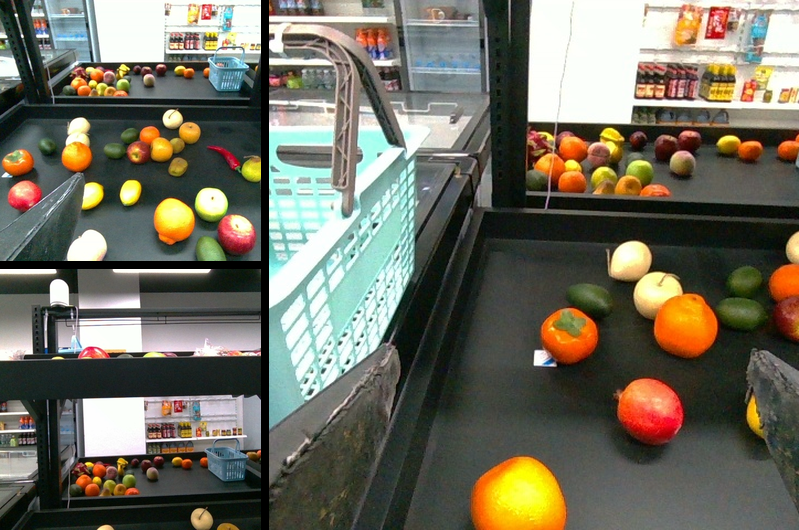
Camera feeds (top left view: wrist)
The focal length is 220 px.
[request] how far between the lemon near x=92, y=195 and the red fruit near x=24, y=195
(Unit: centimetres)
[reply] 17.5cm
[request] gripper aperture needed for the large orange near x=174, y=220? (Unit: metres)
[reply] 0.099m
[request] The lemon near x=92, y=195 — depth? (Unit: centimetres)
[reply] 59.5cm
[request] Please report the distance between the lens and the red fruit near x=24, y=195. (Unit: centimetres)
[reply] 56.3cm
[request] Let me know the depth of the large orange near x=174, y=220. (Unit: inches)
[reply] 19.1in
